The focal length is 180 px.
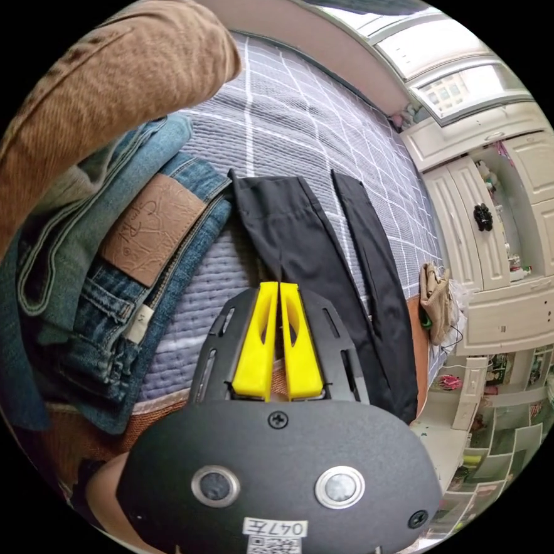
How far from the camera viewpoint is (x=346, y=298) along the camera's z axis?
608 mm

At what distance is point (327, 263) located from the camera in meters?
0.571

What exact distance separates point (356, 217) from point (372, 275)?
0.276 metres

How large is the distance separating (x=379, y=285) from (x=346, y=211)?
36.6 cm

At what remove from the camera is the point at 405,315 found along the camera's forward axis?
32.42 inches

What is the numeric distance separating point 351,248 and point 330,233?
16.9cm

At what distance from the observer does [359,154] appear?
106.7cm

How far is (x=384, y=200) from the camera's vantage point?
3.657 ft

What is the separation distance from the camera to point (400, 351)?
80.4 centimetres

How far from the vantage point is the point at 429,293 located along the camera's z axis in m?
1.119

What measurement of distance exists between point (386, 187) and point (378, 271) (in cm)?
98.3

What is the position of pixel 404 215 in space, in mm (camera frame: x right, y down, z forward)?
(1186, -588, 1341)

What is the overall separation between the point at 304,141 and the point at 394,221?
2.976ft

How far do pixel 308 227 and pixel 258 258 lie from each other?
8.08 inches

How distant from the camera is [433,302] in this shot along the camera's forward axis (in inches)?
41.96

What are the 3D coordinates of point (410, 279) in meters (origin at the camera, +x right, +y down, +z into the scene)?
(1.016, 0.009, 1.128)

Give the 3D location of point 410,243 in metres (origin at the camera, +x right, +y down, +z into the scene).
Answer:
(1.171, -0.306, 1.280)

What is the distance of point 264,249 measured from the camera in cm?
43.0
